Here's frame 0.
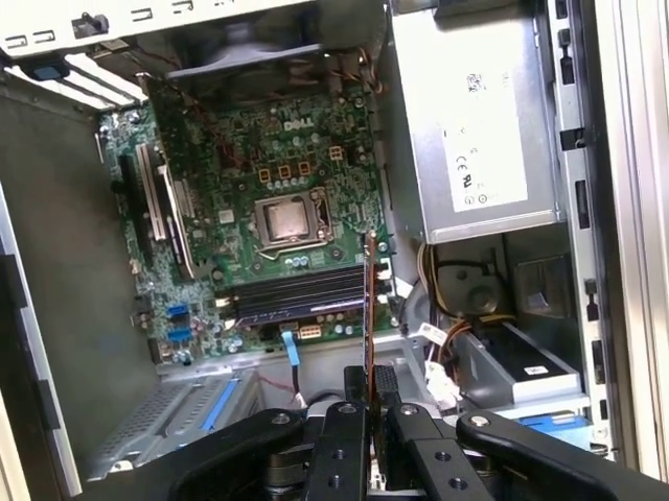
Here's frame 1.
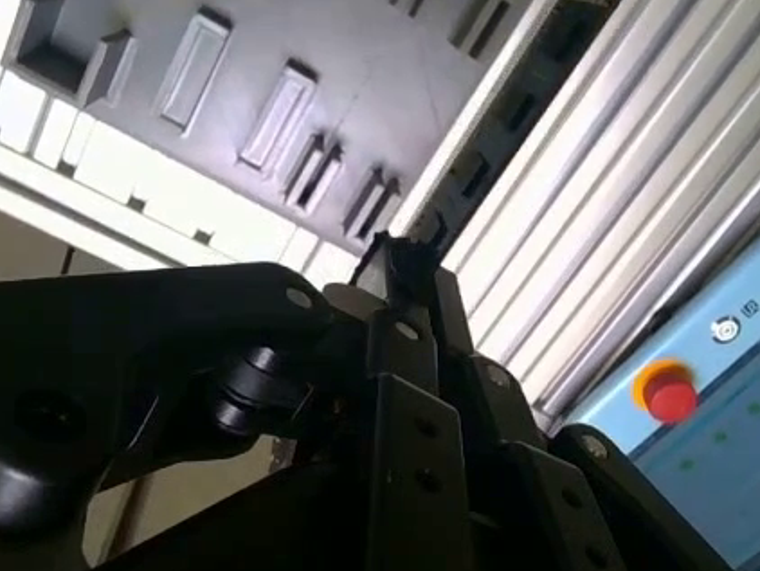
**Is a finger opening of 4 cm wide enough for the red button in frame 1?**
Yes.

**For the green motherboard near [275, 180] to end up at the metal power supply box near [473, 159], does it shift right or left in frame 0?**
Right.

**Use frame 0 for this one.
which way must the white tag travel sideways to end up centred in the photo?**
Left.

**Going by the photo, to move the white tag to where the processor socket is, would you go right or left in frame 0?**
Left.

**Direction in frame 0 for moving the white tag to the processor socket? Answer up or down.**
Up.

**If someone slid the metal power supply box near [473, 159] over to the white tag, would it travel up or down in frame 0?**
Down.

